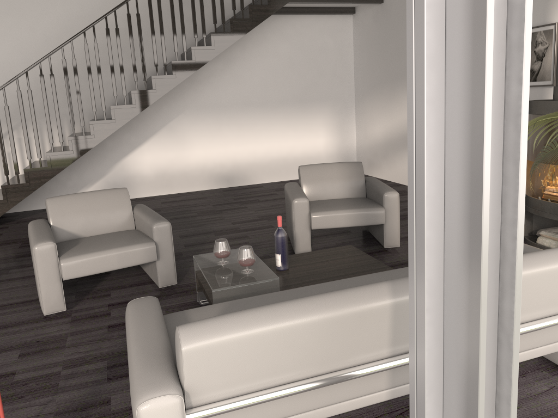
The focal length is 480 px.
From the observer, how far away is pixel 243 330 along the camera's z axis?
150 centimetres

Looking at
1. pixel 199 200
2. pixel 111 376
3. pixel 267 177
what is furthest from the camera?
pixel 267 177

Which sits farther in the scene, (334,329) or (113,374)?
(113,374)

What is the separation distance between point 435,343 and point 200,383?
75 cm

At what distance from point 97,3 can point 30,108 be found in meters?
1.95

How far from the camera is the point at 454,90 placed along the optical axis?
109cm

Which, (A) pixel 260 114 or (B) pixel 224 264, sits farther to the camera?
(A) pixel 260 114

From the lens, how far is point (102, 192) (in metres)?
4.02

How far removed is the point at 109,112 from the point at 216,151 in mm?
1696

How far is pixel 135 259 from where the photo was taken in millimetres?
3451

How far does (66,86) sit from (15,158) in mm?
1082

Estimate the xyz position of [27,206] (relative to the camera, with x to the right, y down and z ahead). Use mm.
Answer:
(-3620, 226, 6951)

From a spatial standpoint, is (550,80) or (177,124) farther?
(177,124)

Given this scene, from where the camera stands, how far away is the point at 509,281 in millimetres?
1138

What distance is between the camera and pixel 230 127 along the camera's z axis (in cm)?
774

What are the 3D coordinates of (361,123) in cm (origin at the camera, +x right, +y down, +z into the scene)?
(140, -114, 827)

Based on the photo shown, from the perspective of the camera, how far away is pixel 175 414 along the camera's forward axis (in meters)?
1.46

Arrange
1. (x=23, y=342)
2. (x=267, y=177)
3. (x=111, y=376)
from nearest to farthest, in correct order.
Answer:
1. (x=111, y=376)
2. (x=23, y=342)
3. (x=267, y=177)

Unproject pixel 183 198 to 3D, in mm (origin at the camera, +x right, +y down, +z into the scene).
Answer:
(-1417, 128, 7153)

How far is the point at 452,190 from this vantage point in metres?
1.14

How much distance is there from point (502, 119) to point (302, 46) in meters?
7.16

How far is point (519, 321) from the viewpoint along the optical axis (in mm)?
1142

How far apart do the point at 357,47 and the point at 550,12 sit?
3.79 meters
